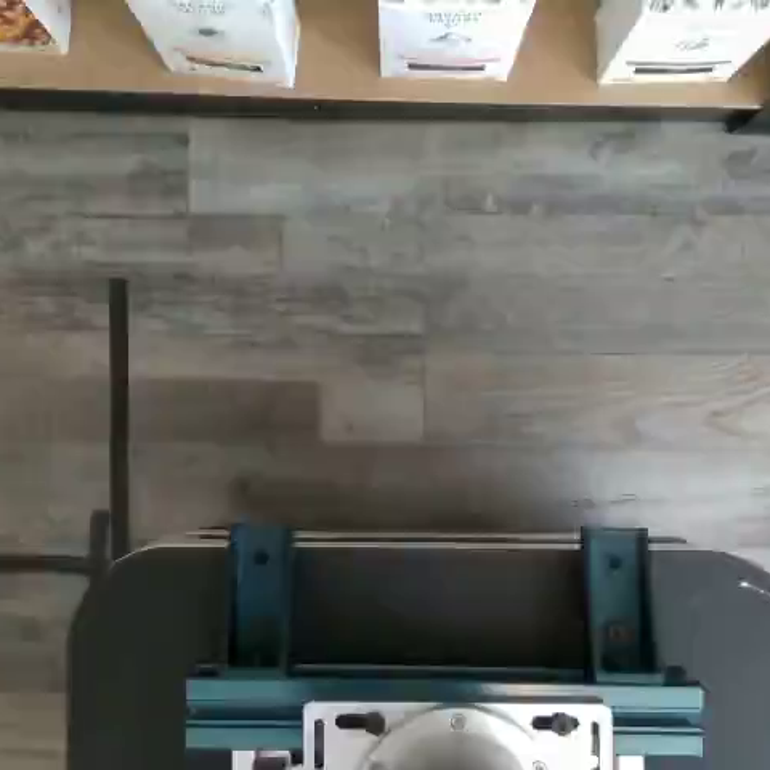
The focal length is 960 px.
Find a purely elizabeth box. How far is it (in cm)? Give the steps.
Pixel: (222, 39)
Edges: (151, 43), (297, 43)
Apparent size = 297 - 151 = 146 px
True size ≈ 12.8 cm
Depth = focal length · true size / apparent size = 960 · 12.8 / 146 = 84.2 cm
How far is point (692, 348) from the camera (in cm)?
98.3
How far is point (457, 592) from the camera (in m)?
0.664
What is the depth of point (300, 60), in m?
0.923
